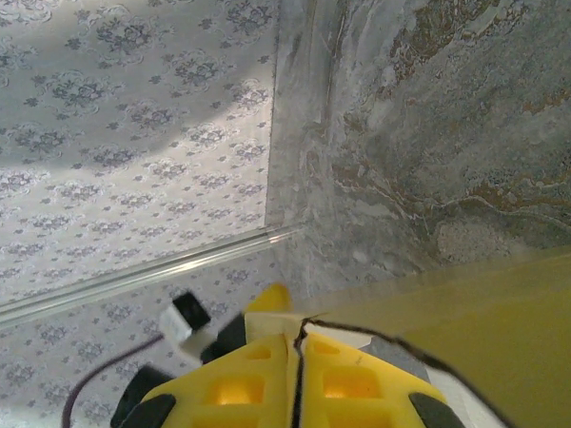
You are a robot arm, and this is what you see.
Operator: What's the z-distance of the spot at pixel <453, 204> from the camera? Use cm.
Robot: Around 21.8 cm.
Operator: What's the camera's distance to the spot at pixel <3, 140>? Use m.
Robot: Around 0.420 m.
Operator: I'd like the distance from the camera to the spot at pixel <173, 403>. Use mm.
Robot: Around 62 mm.
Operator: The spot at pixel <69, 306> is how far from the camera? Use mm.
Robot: Around 778 mm.
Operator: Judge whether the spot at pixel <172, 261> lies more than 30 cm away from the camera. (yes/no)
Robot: Yes.
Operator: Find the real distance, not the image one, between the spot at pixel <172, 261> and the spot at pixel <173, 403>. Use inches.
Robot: Around 31.3 in.
